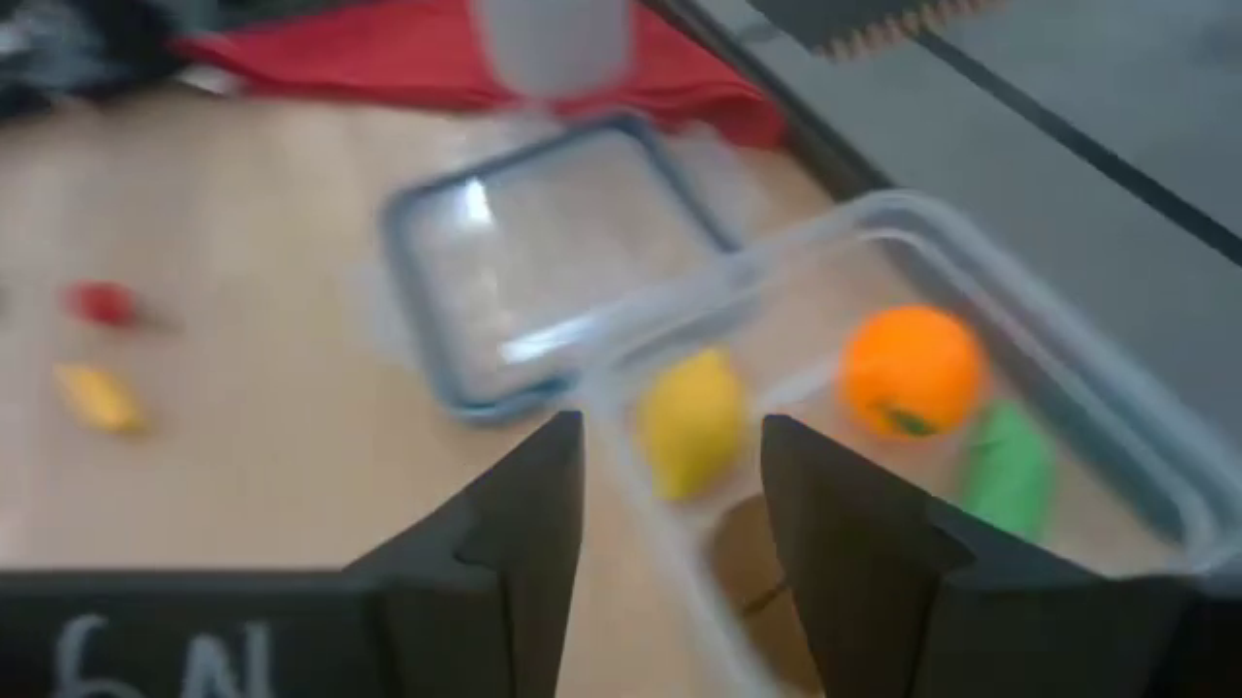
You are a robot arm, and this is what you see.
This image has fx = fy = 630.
Find the true width of the yellow lemon @ (693, 415). Measure in centimeters. Answer in JSON.
=> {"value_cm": 4.7}
How far apart are the yellow lemon @ (693, 415) and the tupperware @ (1085, 336) in real space, point to point? Measure in centimeters. Answer in JSON.
=> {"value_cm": 14.0}
